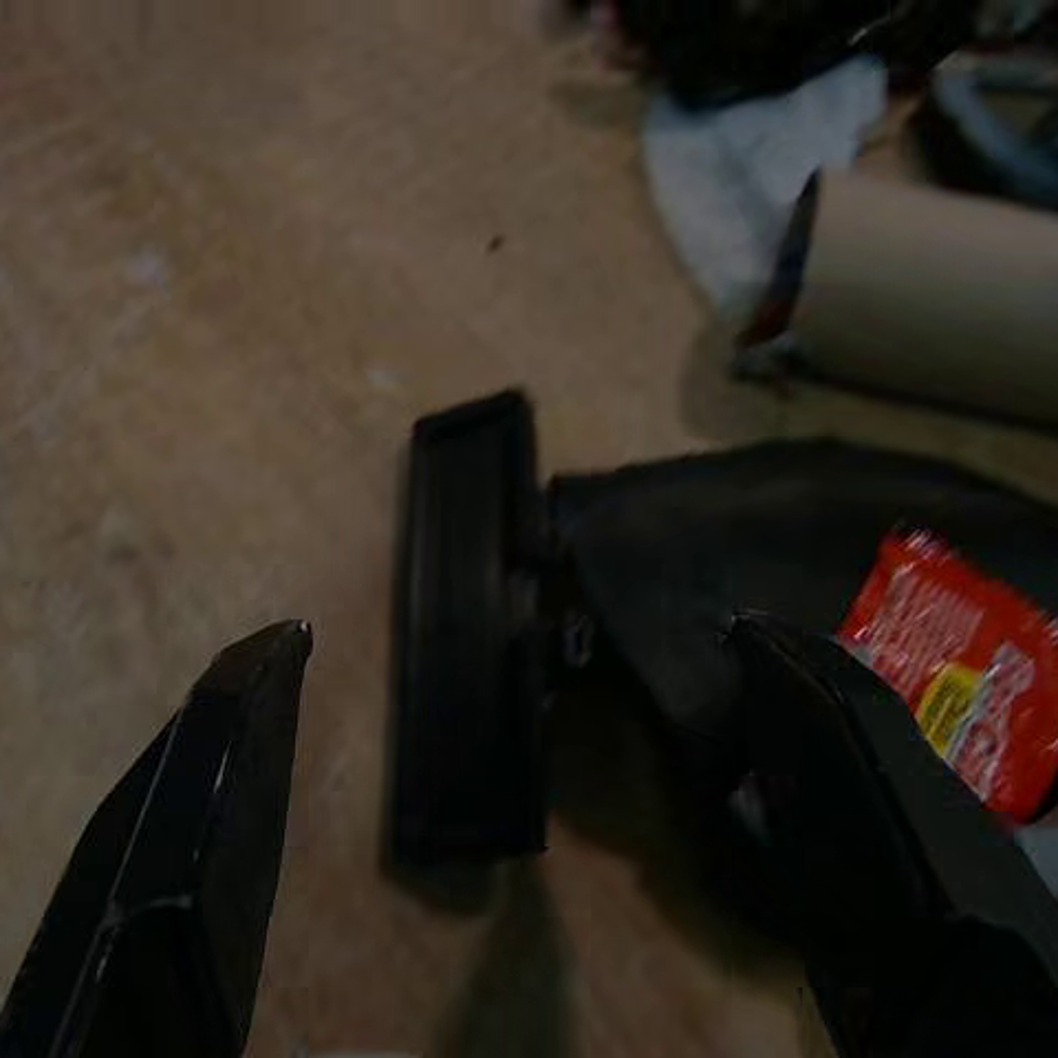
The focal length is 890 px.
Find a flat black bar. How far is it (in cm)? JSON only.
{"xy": [470, 629], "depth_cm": 13.7}
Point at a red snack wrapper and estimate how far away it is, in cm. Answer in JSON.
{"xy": [962, 668], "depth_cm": 12.8}
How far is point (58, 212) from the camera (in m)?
0.204
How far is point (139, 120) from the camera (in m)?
0.223
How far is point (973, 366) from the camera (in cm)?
16.3
